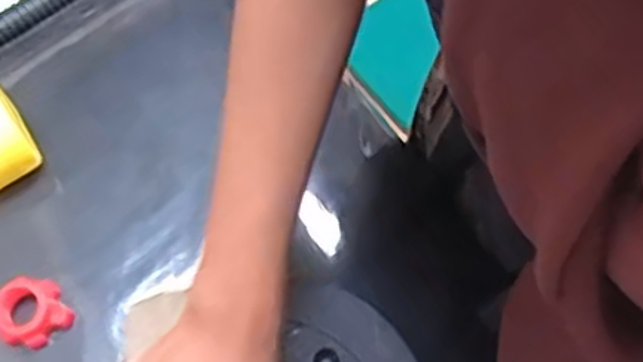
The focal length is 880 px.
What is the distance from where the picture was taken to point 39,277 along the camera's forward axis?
52.8 cm

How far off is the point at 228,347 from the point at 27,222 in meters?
0.197

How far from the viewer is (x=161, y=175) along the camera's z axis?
55.8 centimetres

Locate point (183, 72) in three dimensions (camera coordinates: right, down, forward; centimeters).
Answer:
(-9.5, -7.5, 59.9)

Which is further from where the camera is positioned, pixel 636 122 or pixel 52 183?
pixel 52 183

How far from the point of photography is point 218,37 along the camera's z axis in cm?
61.6

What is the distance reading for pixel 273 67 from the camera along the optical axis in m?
0.374

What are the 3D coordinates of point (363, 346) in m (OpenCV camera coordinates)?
(0.024, 0.093, 0.506)

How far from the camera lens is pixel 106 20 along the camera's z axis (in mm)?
661

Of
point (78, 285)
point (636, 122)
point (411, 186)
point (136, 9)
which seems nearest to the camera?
point (636, 122)

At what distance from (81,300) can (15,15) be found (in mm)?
242

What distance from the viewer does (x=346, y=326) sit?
0.508m

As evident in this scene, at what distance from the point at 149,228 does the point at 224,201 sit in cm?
16.3

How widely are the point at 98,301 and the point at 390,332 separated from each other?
0.576ft

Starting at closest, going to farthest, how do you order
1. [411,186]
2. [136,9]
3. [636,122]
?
[636,122] < [411,186] < [136,9]

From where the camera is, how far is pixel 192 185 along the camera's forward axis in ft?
1.823

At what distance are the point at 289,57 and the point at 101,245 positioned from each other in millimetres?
223

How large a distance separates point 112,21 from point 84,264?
215mm

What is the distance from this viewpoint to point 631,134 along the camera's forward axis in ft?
0.646

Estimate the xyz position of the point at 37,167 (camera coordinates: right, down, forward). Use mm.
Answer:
(-180, -9, 556)

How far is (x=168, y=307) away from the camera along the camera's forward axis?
0.473 m

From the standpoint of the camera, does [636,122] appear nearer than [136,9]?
Yes
